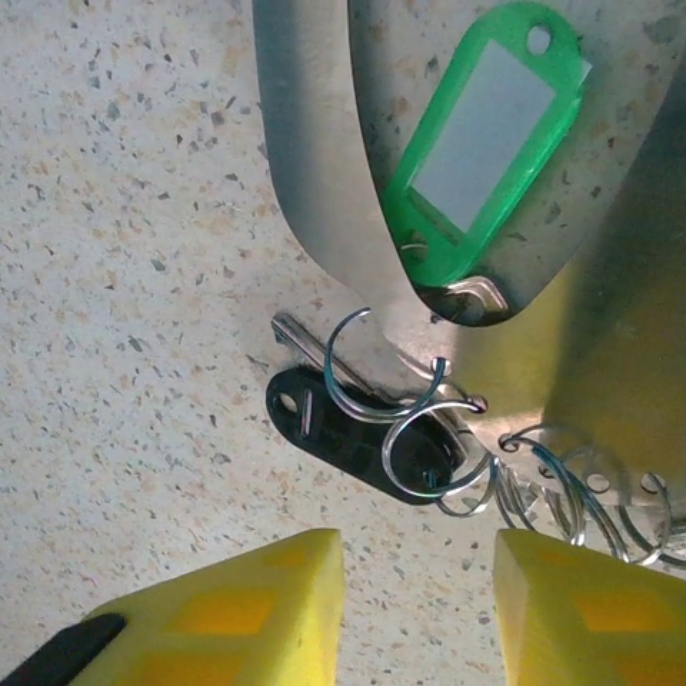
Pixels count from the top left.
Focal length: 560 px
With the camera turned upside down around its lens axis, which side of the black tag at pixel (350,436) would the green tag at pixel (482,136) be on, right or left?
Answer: left
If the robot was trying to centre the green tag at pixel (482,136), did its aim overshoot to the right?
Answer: no
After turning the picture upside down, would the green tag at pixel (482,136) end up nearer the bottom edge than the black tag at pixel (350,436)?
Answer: yes
